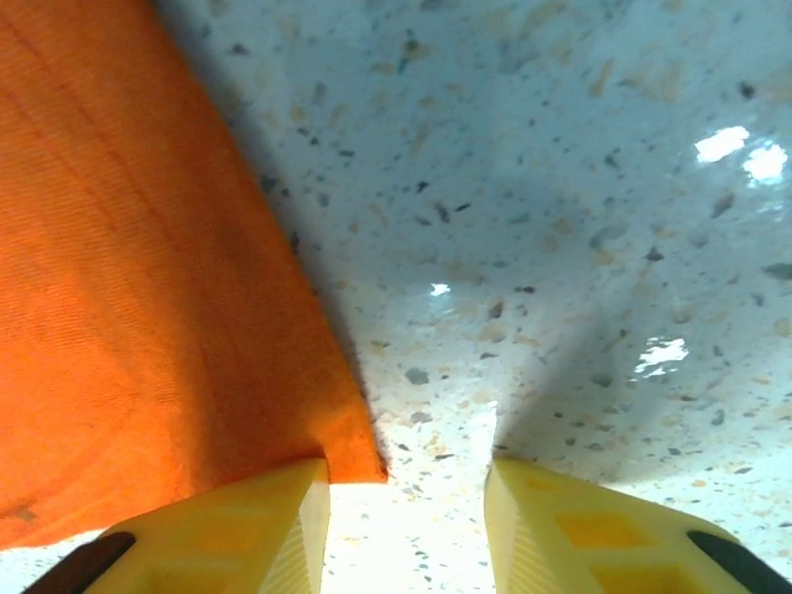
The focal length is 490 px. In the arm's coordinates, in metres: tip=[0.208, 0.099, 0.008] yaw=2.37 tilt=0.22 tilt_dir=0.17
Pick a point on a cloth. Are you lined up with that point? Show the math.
Cloth: at (175, 368)
Going straight down, the gripper lands at: (406, 472)
Offset right in the image ~ -0.039 m
Offset up in the image ~ 0.027 m
Image right, in the arm's axes = (cos(yaw), sin(yaw)) = (cos(2.37), sin(2.37)) = (-0.717, 0.697)
Image up, in the arm's axes = (-sin(yaw), cos(yaw)) = (-0.697, -0.717)
Move = offset right * image right + offset up * image up = -0.039 * (-0.717, 0.697) + 0.027 * (-0.697, -0.717) = (0.009, -0.047) m
Goal = tip + move = (0.208, 0.099) + (0.009, -0.047) = (0.217, 0.052) m
Length of the move = sqrt(0.009**2 + (-0.047)**2) = 0.048 m
Lined up (within 0.02 m)? 0.048 >= 0.02, so no
